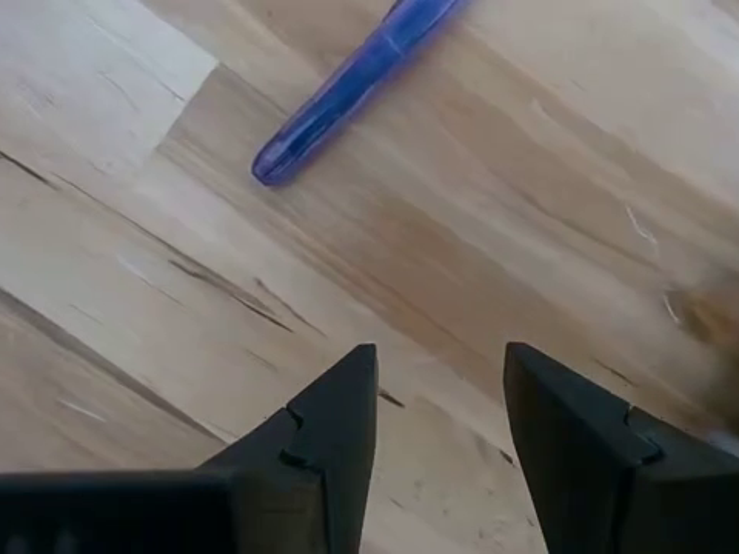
camera-nearest of the spot at pixel <357, 428> and the spot at pixel <90, 451> = The spot at pixel <357, 428>.
viewer distance to the spot at pixel <448, 263> = 5.9 in.
the spot at pixel <240, 90> depth (from camera) = 5.8 in.
distance from camera to the spot at pixel <379, 134> = 5.9 in.
the spot at pixel <410, 482> distance from lens = 6.0 in.
the spot at pixel <474, 177> distance to camera = 5.9 in.
true distance the spot at pixel <448, 263> to the spot at pixel <90, 451> = 4.7 in.
the spot at pixel <410, 482> → the spot at pixel <240, 90> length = 5.0 in.
